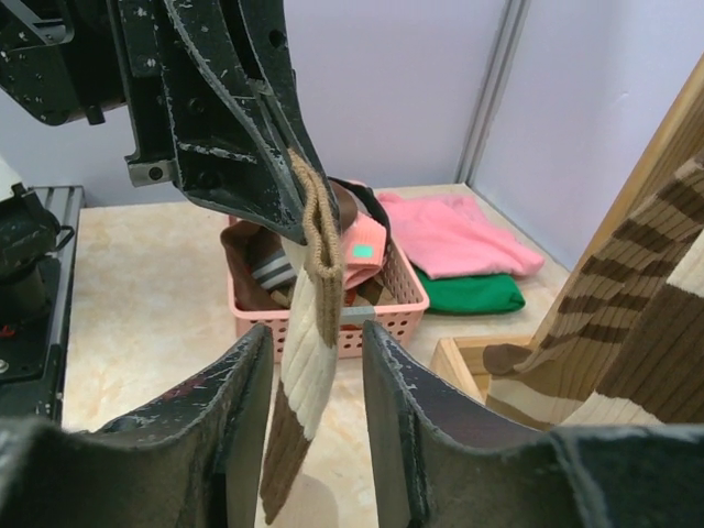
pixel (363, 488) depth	16.4 inches
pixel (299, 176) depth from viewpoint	6.1 inches
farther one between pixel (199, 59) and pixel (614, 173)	Pixel (614, 173)
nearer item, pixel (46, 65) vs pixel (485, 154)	Pixel (46, 65)
